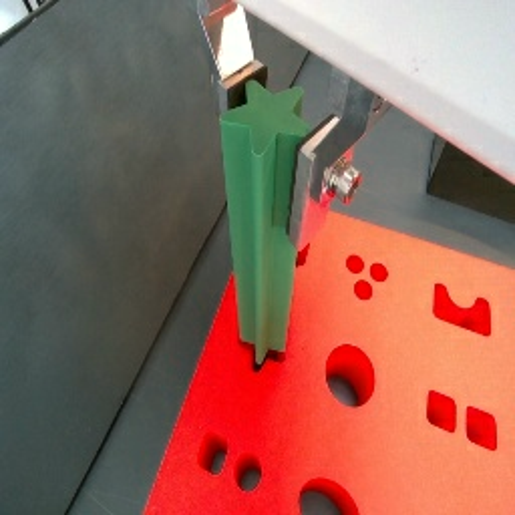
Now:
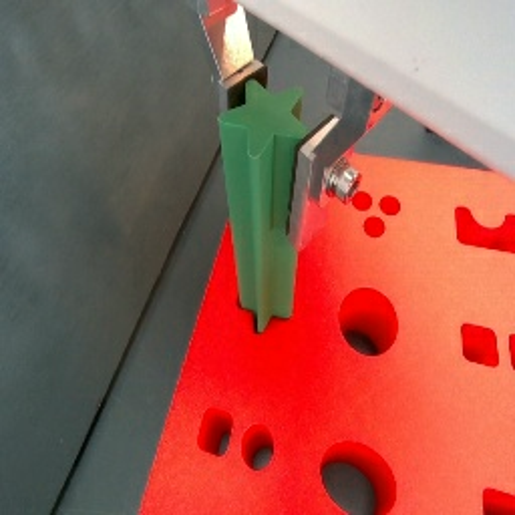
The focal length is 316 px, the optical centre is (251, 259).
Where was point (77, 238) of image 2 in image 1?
[113, 251]
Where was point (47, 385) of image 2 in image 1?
[80, 380]
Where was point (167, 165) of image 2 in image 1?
[193, 192]
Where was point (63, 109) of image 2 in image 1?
[109, 134]
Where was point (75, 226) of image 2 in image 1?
[112, 240]
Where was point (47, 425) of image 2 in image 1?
[78, 415]
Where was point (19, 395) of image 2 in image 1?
[57, 386]
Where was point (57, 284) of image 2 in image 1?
[94, 291]
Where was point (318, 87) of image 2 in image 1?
hidden
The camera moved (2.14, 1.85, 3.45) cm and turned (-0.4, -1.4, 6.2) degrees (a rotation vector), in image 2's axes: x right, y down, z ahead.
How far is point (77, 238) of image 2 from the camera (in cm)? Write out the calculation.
Match in image 1: (113, 251)
Lens distortion: small
Corrected for the turn = (113, 251) rotated by (0.4, 1.4, -6.2) degrees = (122, 263)
Parallax in x = 122 - 77 = 45 px
Pixels from centre = 122 - 251 = -129 px
Depth = (focal length · move right - pixels from centre · move ahead) / parallax = (316 · 2.14 - (-129) · 3.45) / 45 = (676.24 - (-445.05)) / 45 = 1121.29 / 45 = 24.9 cm
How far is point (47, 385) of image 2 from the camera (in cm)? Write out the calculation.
Match in image 1: (80, 380)
Lens distortion: small, but non-square pixels can throw off triangulation
Depth ≈ 21.9 cm
